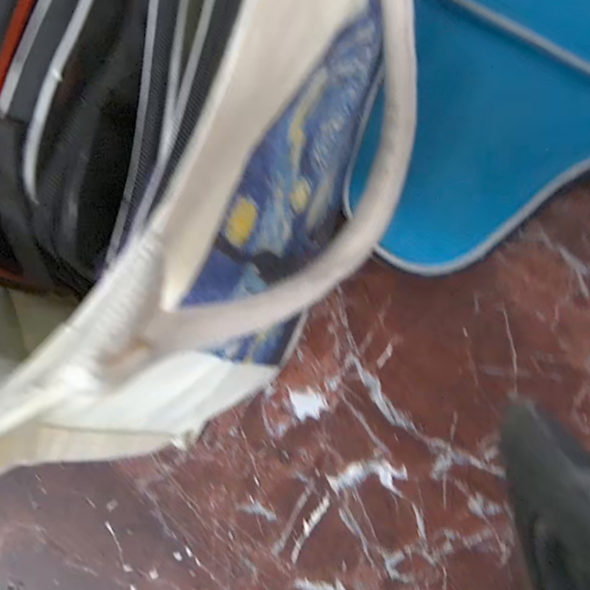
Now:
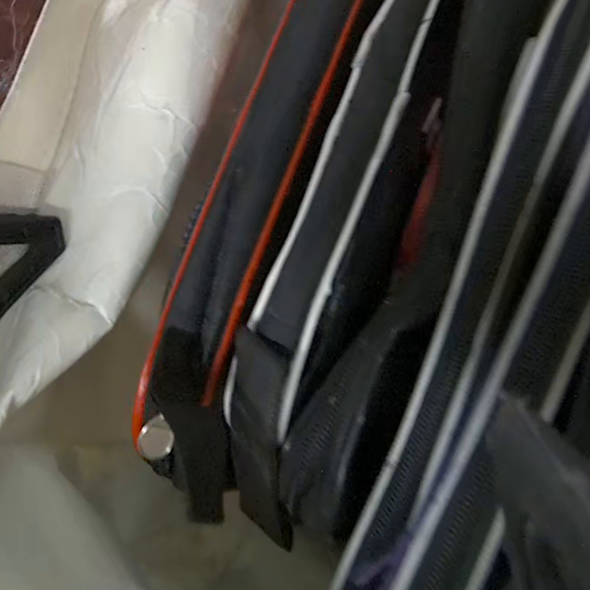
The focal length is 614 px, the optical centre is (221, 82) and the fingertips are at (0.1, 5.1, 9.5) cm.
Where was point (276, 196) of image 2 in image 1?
[13, 16]
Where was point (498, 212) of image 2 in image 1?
out of view
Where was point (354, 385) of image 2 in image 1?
[78, 133]
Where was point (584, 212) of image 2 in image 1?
out of view
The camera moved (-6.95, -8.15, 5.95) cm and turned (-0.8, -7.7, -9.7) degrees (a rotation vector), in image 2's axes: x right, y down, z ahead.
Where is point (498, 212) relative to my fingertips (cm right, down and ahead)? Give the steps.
In image 1: out of view, so can't triangulate
Depth ≈ 20.2 cm
Right of the camera ≈ 9.1 cm
Down from the camera ≈ 4.0 cm
Offset = (right, down, depth) − fingertips = (9.1, 4.0, 20.2) − (0.1, 5.1, 9.5) = (9.0, -1.1, 10.7) cm
If I closed now, would that point be between the fingertips? no
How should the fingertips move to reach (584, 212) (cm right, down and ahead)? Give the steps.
In image 1: out of view, so can't triangulate
Depth ≈ 19.4 cm
Right of the camera ≈ 11.5 cm
Down from the camera ≈ 3.8 cm
Offset = (right, down, depth) − fingertips = (11.5, 3.8, 19.4) − (0.1, 5.1, 9.5) = (11.4, -1.3, 9.9) cm
If I closed now, would that point be between the fingertips? no
